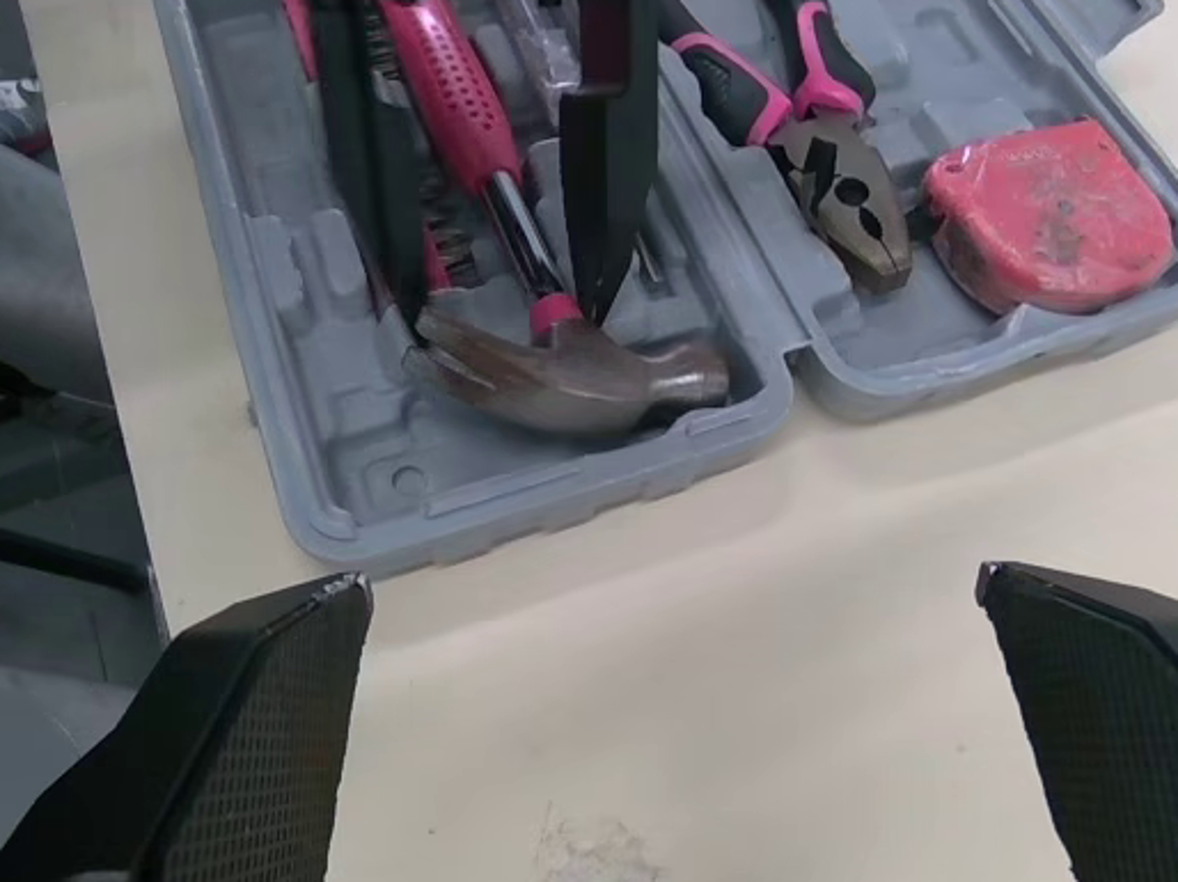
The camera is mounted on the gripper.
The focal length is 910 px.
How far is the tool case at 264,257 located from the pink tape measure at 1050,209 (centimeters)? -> 20.3 cm
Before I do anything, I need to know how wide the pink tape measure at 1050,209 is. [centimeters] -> 5.9 cm
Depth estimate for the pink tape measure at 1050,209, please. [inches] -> 9.2 in
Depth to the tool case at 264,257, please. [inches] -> 8.9 in
